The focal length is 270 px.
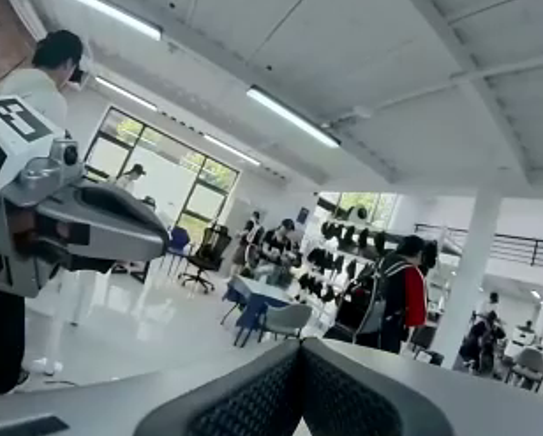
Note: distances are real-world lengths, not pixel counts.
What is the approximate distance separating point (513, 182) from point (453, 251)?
1.046 meters

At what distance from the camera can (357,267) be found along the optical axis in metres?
3.208

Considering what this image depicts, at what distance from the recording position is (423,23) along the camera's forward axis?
46.37 inches

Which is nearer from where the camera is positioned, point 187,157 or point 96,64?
point 96,64

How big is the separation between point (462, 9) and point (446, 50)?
282mm

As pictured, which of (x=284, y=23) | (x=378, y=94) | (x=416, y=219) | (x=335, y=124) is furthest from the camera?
(x=416, y=219)

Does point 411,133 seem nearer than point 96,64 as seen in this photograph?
Yes

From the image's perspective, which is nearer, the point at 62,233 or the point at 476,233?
the point at 62,233

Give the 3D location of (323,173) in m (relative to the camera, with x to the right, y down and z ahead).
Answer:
(0.970, -0.832, 4.907)

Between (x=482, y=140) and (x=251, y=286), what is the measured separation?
9.853ft

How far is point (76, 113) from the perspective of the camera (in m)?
4.829

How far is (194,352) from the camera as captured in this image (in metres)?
2.524

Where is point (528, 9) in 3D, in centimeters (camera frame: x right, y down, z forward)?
(139.7, -117.7, 83.6)

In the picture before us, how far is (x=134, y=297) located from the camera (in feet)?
10.382

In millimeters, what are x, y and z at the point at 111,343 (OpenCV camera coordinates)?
(-1378, 1063, 2055)

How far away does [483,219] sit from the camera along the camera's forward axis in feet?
7.929

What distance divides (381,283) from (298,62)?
217.6cm

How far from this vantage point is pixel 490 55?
4.174ft

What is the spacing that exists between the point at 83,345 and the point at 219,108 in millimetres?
3834

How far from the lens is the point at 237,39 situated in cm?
243.3

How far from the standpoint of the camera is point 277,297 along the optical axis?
300.8 cm

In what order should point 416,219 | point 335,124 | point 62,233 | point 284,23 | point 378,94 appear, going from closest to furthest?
point 62,233 → point 284,23 → point 378,94 → point 335,124 → point 416,219

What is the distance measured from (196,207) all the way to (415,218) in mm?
4311
